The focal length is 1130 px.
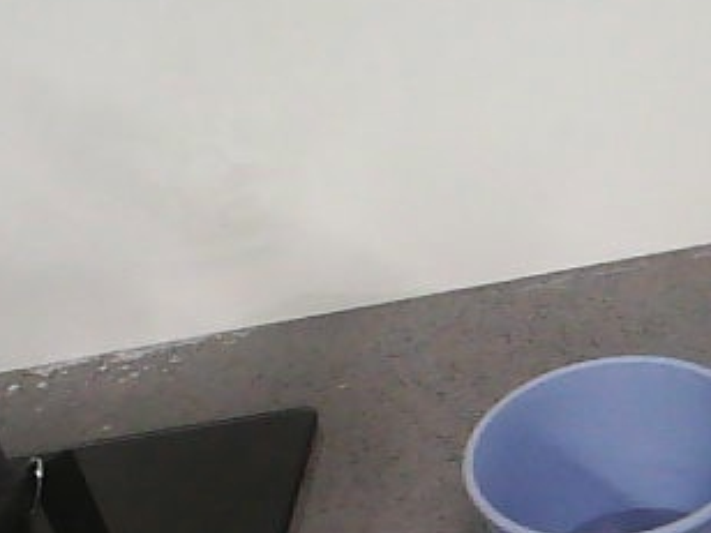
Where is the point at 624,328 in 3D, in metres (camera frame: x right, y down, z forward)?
(0.132, 0.031, 0.550)

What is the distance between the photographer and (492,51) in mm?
569

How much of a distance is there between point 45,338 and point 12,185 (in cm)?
10.2

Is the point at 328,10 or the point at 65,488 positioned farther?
the point at 328,10

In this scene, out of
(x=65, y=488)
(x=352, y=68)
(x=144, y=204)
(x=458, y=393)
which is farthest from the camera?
(x=144, y=204)

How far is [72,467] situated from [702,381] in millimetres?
274

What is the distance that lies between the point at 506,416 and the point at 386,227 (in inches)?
11.46

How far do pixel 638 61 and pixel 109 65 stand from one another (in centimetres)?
27.3

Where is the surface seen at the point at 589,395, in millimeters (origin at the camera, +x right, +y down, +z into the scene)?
(73, 40, 351)

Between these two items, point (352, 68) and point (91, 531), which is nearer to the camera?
point (91, 531)

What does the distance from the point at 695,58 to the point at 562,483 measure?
0.933 ft

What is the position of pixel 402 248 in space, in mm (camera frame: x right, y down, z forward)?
(27, -10, 630)

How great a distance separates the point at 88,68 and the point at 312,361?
0.638 feet

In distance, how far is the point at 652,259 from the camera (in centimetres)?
60.0

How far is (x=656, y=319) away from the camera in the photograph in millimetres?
550

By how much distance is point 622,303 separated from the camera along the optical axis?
0.571 m

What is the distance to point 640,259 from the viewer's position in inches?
23.81

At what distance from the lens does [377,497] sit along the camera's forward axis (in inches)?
19.44

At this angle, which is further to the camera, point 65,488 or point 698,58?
point 698,58

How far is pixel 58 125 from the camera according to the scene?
0.617m

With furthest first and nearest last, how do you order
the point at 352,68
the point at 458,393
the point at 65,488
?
the point at 352,68 → the point at 458,393 → the point at 65,488

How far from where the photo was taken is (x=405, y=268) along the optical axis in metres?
0.637

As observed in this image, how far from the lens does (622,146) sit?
0.586m
